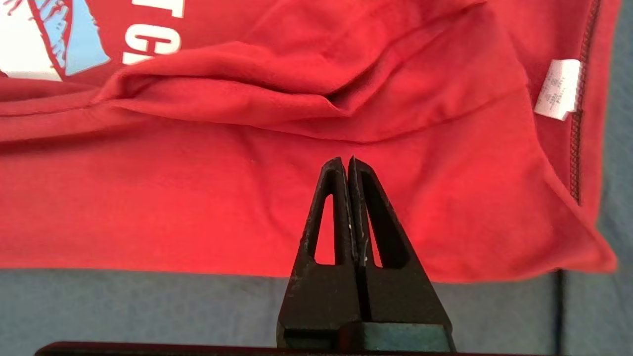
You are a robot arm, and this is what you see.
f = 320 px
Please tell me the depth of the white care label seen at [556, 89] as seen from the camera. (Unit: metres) around 0.15 metres
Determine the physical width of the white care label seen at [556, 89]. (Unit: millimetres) around 17 millimetres
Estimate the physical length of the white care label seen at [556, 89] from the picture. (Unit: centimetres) around 3 centimetres
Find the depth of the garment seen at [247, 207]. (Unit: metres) around 0.15 metres
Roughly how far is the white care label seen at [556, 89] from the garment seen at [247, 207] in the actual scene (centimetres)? around 16 centimetres
